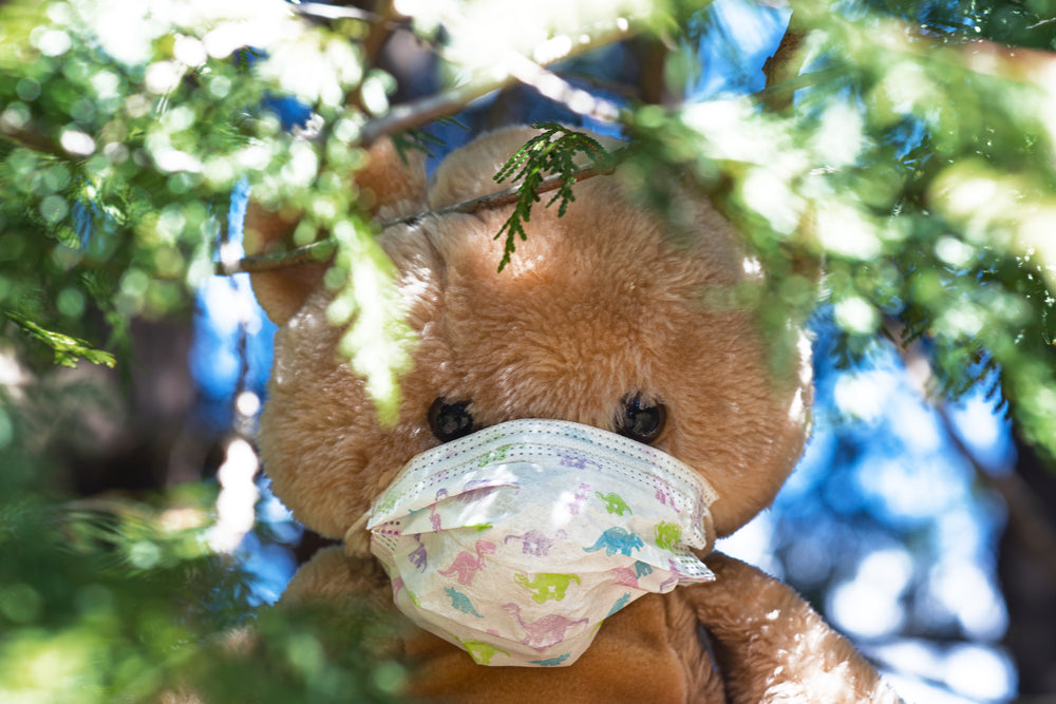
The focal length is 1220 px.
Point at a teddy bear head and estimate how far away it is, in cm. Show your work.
Location: (533, 339)
Endpoints: (276, 339), (804, 347)
Size in the image = sqrt((804 - 276)**2 + (347 - 339)**2) = 528 px
Physical size ~ 20.8 cm
Distance = focal length * physical size / size in the image = 1220 * 20.8 / 528 = 48.1 cm
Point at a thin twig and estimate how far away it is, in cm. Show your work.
Location: (412, 219)
Endpoints: (219, 272), (615, 165)
Size in the image = sqrt((615 - 219)**2 + (272 - 165)**2) = 410 px
Physical size ~ 16.6 cm
Distance = focal length * physical size / size in the image = 1220 * 16.6 / 410 = 49.4 cm
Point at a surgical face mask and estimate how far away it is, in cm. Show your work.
Location: (538, 537)
Endpoints: (382, 559), (709, 512)
Size in the image = sqrt((709 - 382)**2 + (559 - 512)**2) = 330 px
Physical size ~ 12.1 cm
Distance = focal length * physical size / size in the image = 1220 * 12.1 / 330 = 44.7 cm
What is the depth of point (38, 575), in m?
0.354
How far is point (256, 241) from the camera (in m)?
0.518
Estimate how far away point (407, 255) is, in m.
0.490
